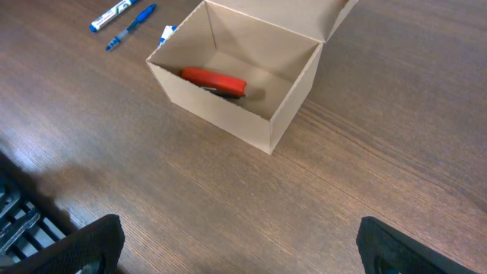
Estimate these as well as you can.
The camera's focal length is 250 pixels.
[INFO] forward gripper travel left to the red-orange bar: 30 centimeters.
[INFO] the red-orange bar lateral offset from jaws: Left 2 centimeters.
